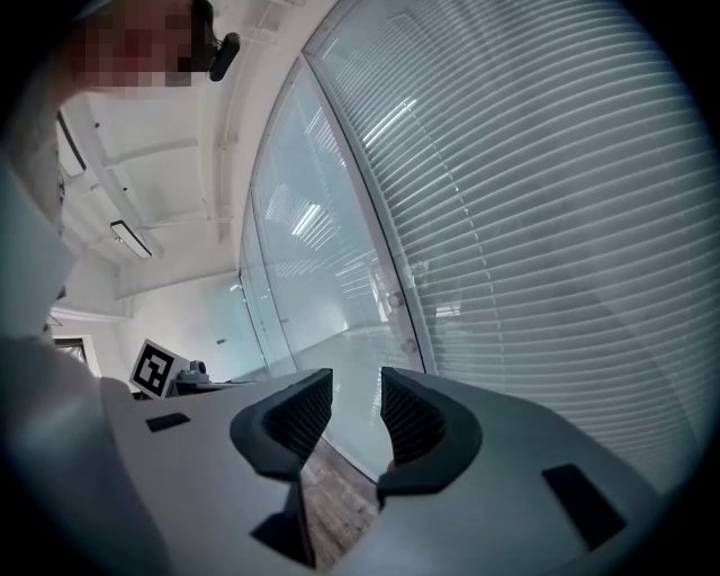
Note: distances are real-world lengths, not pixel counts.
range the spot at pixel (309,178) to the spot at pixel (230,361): 404 centimetres
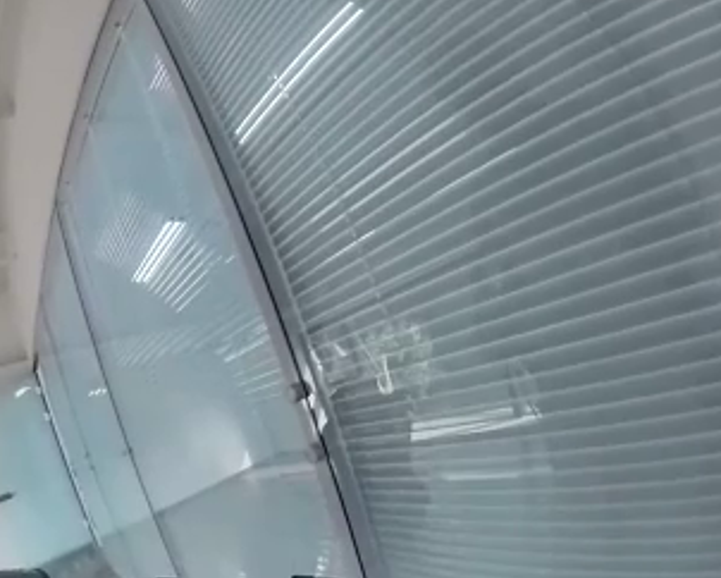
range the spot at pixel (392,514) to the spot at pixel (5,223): 381 centimetres
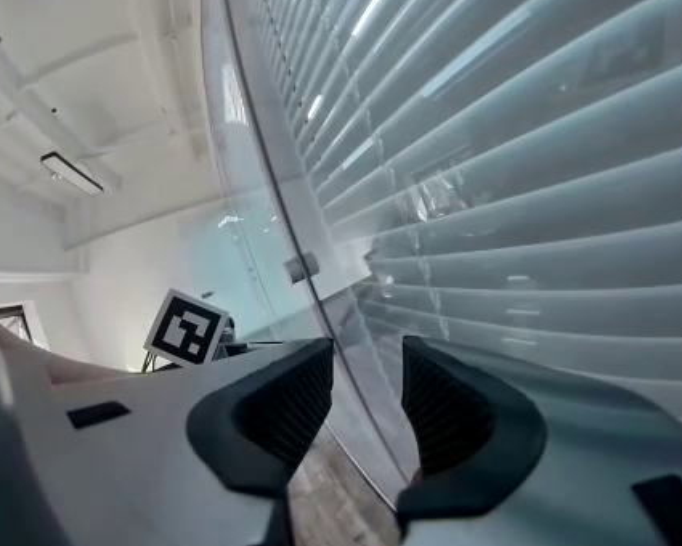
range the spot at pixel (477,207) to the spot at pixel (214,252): 411 centimetres
